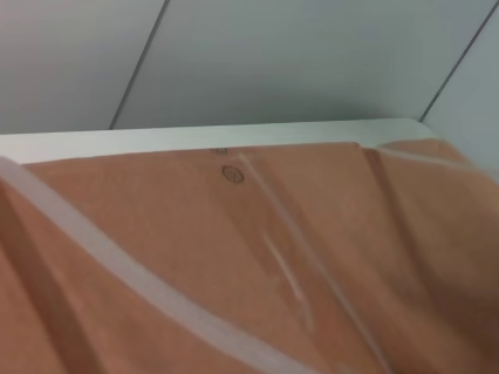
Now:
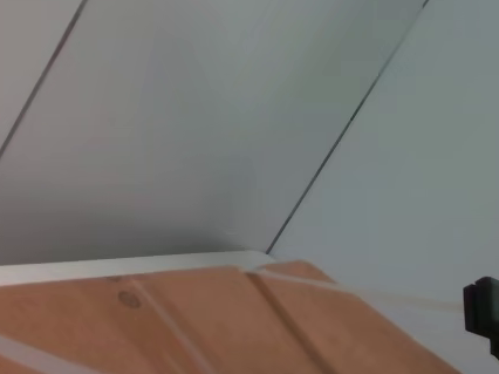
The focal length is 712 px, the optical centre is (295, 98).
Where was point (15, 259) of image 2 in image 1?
[179, 124]
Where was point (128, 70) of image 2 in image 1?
out of view
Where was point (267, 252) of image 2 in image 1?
[420, 120]
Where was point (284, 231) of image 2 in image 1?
[438, 99]
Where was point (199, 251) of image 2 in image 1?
[352, 119]
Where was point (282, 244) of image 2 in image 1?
[437, 113]
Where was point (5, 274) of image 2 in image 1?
[172, 136]
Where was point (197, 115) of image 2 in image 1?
out of view
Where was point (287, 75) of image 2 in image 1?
out of view
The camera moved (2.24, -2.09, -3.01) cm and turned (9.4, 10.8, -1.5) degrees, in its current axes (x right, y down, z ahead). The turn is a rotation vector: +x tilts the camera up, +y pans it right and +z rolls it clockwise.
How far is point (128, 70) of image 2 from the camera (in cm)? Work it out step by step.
Match in image 1: out of view, so can't triangulate
Depth ≈ 69.4 cm
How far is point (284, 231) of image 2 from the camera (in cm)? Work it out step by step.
Match in image 1: (438, 99)
Lens distortion: small
Corrected for the turn = (438, 99) rotated by (-9.4, -10.8, 1.5) degrees = (301, 218)
Shift in x = 301 - 284 = 17 px
Pixels from centre = 301 - 295 = 6 px
Depth = (focal length * move right - pixels from centre * move ahead) / shift = (712 * 2.24 - 6 * (-3.01)) / 17 = (1594.88 - (-18.06)) / 17 = 1612.94 / 17 = 94.9 cm
